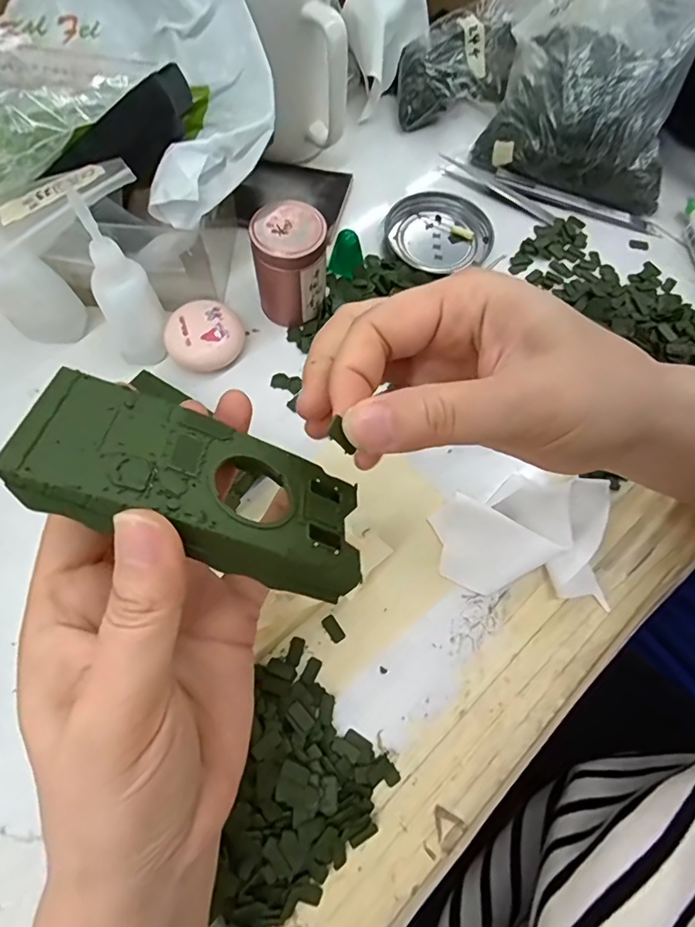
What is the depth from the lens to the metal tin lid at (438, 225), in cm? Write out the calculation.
Edge pixels: (384, 234), (494, 234)
True size across the line of sight ≈ 8.4 cm
Apparent size = 494 - 384 = 110 px
Focal length ≈ 500 px
Distance = focal length * true size / apparent size = 500 * 8.4 / 110 = 38.2 cm
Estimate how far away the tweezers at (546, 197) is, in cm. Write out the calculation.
Edge pixels: (441, 159), (672, 239)
True size across the line of sight ≈ 19.1 cm
Apparent size = sqrt((672 - 441)^2 + (239 - 159)^2) = 244 px
Distance = focal length * true size / apparent size = 500 * 19.1 / 244 = 39.1 cm
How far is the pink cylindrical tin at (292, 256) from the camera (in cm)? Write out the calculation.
Edge pixels: (281, 200), (302, 324)
True size across the line of sight ≈ 8.0 cm
Apparent size = sqrt((302 - 281)^2 + (324 - 200)^2) = 126 px
Distance = focal length * true size / apparent size = 500 * 8.0 / 126 = 31.7 cm
